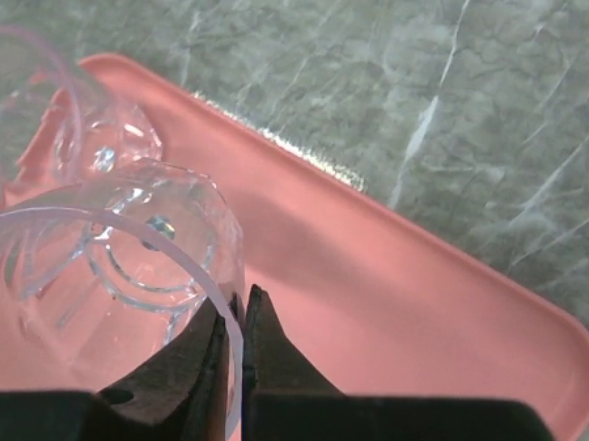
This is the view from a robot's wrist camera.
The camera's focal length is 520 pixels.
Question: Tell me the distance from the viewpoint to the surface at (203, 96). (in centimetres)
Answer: 27.2 cm.

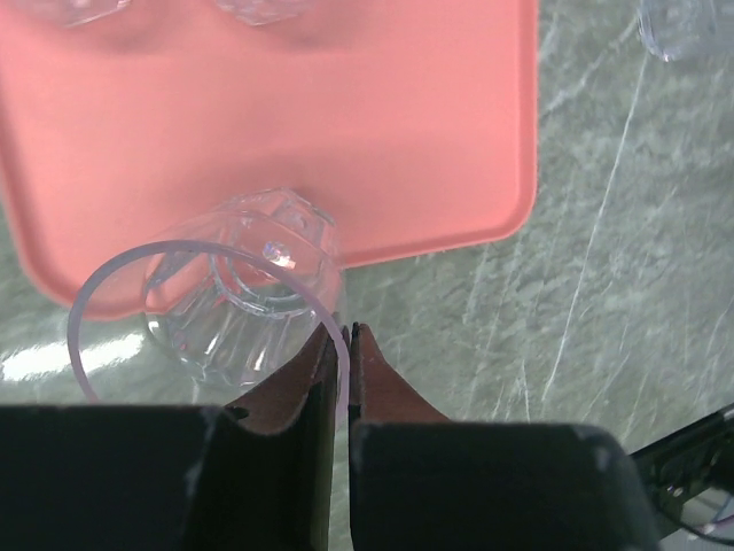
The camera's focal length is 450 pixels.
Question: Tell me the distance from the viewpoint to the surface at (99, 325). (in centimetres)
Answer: 23.8 cm.

